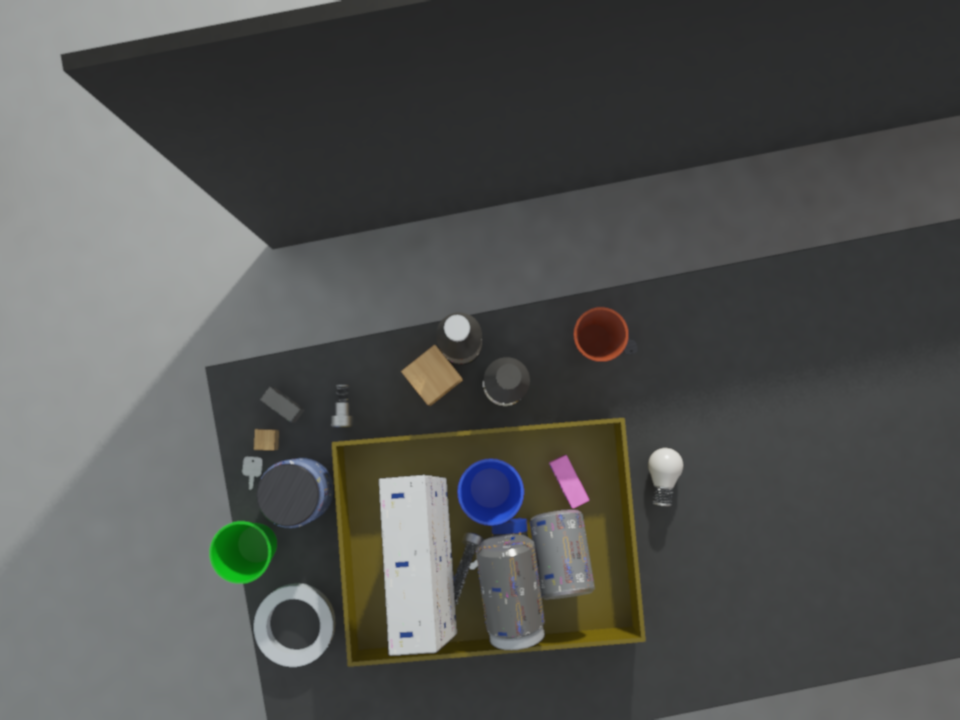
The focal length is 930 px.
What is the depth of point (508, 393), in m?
1.178
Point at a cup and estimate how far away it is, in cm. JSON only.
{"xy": [490, 492], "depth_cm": 133.1}
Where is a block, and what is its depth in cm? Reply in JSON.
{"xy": [282, 404], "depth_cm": 131.2}
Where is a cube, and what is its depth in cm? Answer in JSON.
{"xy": [266, 439], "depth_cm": 131.7}
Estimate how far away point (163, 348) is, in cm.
209.9
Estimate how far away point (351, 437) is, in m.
1.345
